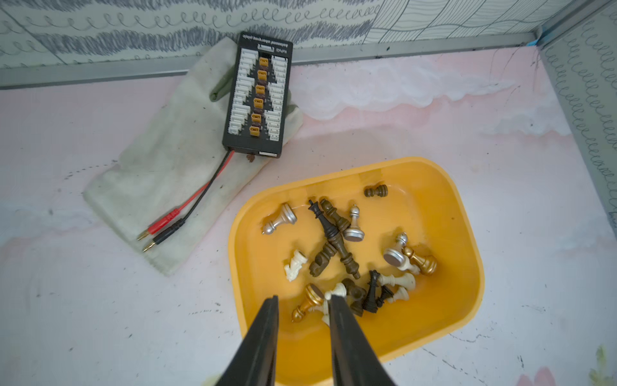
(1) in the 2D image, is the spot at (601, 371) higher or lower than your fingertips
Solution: lower
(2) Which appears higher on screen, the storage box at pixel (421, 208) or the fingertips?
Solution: the storage box at pixel (421, 208)
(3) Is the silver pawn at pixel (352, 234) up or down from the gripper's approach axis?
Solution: down
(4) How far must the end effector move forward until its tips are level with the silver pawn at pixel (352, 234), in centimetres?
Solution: ~13.7 cm
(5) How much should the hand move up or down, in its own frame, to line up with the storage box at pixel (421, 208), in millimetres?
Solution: 61 mm down
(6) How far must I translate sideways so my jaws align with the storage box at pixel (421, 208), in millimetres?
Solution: 152 mm right
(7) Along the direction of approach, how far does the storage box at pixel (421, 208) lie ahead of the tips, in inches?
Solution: ~7.0 in
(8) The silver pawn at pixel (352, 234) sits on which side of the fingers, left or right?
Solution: right
